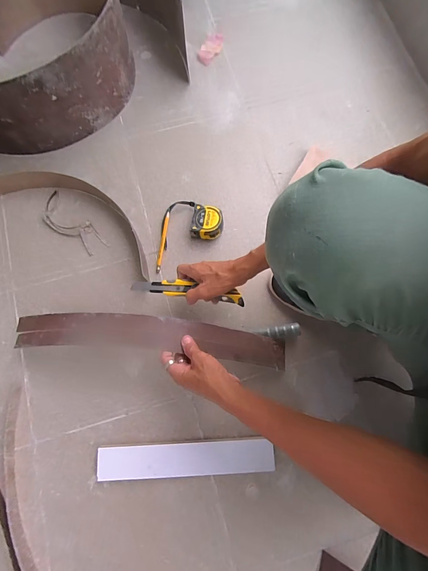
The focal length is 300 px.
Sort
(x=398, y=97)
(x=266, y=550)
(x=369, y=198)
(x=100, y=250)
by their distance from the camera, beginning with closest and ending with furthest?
1. (x=369, y=198)
2. (x=266, y=550)
3. (x=100, y=250)
4. (x=398, y=97)

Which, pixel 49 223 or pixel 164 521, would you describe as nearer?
pixel 164 521

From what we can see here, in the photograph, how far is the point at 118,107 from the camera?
72.5cm

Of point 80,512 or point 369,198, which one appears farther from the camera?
point 80,512

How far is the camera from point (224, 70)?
2.488ft

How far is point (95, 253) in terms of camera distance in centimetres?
64.8

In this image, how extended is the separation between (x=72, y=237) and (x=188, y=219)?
0.255 meters

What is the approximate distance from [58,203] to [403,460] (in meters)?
0.747

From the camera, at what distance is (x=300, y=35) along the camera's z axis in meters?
0.805

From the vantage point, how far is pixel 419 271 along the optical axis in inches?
7.93

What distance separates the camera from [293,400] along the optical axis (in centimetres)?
57.4

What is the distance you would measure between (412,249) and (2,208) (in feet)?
2.540

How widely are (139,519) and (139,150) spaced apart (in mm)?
748

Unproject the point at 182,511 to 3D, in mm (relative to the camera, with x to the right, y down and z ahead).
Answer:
(-54, 393, 523)

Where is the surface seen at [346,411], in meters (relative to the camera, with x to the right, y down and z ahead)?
(0.246, 0.234, 0.560)

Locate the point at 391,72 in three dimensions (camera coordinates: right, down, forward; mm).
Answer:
(452, -541, 763)

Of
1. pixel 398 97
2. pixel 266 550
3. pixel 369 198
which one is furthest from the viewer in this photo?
pixel 398 97

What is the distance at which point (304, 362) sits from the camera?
0.580 metres

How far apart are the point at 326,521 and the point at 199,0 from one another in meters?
1.243

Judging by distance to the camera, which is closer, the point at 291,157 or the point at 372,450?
the point at 372,450

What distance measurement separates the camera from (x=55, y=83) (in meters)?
0.582

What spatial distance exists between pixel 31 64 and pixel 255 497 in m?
1.153

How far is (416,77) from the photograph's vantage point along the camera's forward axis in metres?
0.758
